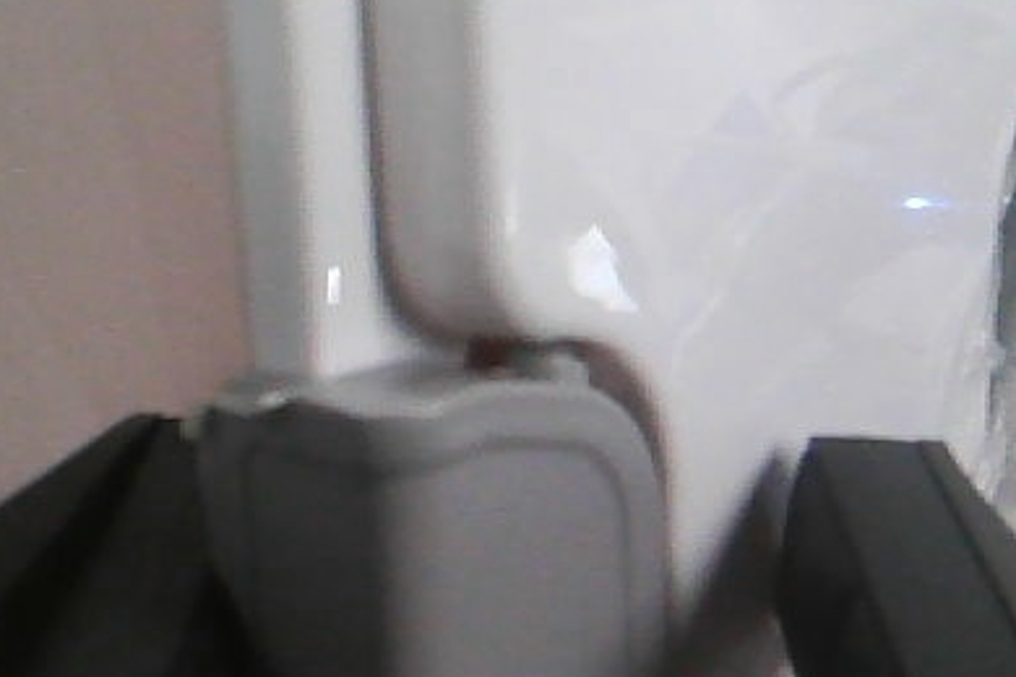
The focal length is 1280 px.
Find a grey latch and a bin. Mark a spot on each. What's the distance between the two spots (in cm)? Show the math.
Grey latch: pixel (431, 636), depth: about 8.3 cm
Bin: pixel (756, 63), depth: about 11.0 cm
Difference in the image plane: about 4.9 cm
Depth difference = 11.0 - 8.3 = 2.7 cm
Total distance = sqrt(difference in the image plane^2 + depth difference^2) = sqrt(4.9^2 + 2.7^2) = 5.6 cm
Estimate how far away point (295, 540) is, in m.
0.085
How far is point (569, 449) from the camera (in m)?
0.090
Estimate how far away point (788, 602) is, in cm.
10.9
